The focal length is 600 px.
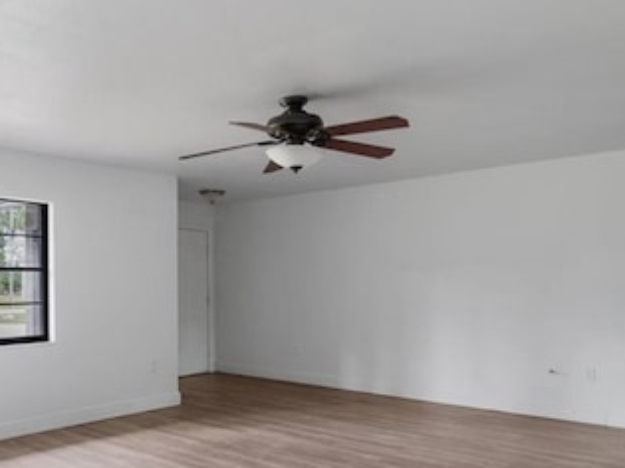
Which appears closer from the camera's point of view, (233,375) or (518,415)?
(518,415)

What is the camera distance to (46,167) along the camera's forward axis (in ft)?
17.1

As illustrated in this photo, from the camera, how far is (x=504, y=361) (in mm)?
6367

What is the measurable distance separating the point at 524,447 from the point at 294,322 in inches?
144

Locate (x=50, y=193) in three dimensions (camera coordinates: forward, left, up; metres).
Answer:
(5.22, 2.37, 0.36)

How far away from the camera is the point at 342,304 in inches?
299

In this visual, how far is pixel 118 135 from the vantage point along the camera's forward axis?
461 cm

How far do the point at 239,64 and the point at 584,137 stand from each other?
3.31 metres

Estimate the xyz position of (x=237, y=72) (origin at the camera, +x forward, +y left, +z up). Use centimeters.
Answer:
(337, 43, 87)

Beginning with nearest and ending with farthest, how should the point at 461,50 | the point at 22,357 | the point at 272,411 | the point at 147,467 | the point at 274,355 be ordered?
the point at 461,50 → the point at 147,467 → the point at 22,357 → the point at 272,411 → the point at 274,355

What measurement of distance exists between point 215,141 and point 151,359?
2516mm

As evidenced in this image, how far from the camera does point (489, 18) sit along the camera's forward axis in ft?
9.54

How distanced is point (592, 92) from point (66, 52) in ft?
10.3

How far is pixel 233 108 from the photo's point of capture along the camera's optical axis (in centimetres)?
401

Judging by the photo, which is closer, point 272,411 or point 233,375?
point 272,411

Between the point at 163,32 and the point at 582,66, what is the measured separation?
7.43 ft

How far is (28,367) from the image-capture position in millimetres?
4927

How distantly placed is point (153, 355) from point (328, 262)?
2630 mm

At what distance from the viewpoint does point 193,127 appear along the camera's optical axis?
14.7 ft

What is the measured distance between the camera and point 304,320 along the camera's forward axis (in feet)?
25.9

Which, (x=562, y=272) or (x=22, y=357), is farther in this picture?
(x=562, y=272)

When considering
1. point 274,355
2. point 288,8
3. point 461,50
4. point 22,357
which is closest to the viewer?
point 288,8

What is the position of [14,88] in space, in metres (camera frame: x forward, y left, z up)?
(3.43, 1.76, 0.85)
